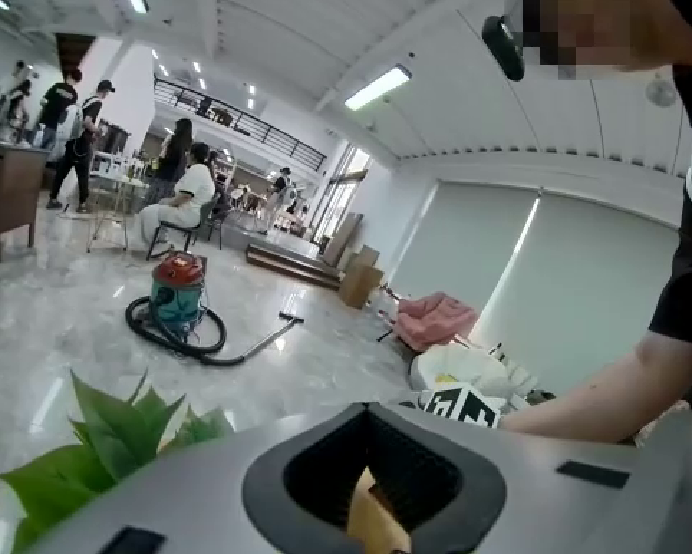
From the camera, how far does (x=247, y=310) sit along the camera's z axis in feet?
5.963

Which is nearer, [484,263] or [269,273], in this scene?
[484,263]

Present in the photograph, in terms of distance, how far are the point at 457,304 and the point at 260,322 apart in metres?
2.159

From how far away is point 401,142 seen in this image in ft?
11.275

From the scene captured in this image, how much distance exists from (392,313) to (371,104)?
3016 mm

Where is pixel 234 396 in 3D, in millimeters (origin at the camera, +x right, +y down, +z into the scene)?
(-564, 584, 927)

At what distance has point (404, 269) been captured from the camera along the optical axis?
11.454 ft

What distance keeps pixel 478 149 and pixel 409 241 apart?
176.4 cm

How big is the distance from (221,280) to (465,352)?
261.2 centimetres

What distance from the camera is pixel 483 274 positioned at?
2364 mm

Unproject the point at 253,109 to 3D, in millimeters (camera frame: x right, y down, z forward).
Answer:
(-3254, -5851, 6378)

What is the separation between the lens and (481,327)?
2181mm

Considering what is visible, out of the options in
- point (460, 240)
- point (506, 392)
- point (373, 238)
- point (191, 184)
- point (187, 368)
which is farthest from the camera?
point (373, 238)

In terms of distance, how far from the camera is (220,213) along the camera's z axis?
303.5 cm

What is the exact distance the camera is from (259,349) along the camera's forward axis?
138.3 cm

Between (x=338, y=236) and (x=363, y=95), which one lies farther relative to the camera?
(x=338, y=236)

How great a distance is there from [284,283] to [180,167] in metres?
1.877

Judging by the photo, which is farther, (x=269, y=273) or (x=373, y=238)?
(x=373, y=238)

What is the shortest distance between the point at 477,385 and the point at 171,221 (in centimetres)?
311.8

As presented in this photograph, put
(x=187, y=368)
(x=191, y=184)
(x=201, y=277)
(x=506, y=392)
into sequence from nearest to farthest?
(x=187, y=368) → (x=201, y=277) → (x=506, y=392) → (x=191, y=184)

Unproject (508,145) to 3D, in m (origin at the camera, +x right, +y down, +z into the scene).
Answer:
(1.949, -1.669, 2.062)

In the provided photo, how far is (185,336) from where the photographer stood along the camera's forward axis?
109.9cm

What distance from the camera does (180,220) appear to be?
172.1cm
